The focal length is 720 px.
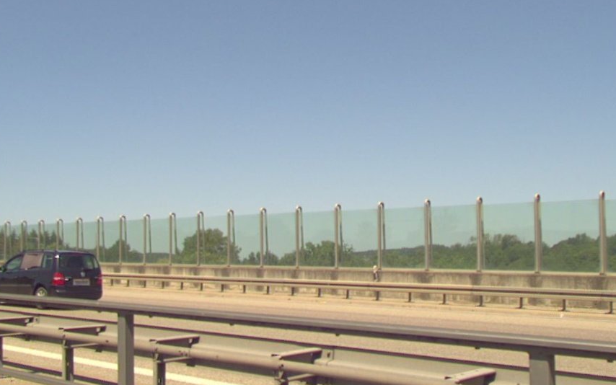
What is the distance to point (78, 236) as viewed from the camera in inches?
1566

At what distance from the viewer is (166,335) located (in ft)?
43.4

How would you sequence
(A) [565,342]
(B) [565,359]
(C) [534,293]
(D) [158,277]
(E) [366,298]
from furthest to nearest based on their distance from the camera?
(E) [366,298] → (C) [534,293] → (D) [158,277] → (A) [565,342] → (B) [565,359]

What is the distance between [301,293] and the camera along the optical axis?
29.4 meters

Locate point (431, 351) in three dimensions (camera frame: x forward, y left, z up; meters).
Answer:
(11.76, -2.01, -2.52)

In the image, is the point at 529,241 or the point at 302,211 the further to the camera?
the point at 302,211

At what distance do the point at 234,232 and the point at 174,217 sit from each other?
4.15 metres

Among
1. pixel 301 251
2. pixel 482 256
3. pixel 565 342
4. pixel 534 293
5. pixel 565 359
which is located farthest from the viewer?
pixel 301 251

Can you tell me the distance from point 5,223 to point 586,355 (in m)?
40.8

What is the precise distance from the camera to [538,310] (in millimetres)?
22076

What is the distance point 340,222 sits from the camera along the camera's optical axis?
94.9 feet

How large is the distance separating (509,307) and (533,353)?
39.1 ft

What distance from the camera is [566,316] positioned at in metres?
21.0

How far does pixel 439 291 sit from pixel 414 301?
1.94 m

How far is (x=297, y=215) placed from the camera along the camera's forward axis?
29899mm

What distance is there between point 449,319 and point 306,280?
34.2 feet

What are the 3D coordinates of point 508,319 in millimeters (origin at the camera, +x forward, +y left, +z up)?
(19687, -5410, -3364)

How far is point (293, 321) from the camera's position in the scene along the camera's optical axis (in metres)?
17.5

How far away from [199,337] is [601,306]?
14.2 m

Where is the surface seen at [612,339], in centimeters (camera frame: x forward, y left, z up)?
(1432, -593, -279)

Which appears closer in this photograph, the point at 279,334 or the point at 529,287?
the point at 279,334

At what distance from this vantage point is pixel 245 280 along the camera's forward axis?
29634 millimetres

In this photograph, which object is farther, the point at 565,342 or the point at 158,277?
the point at 158,277
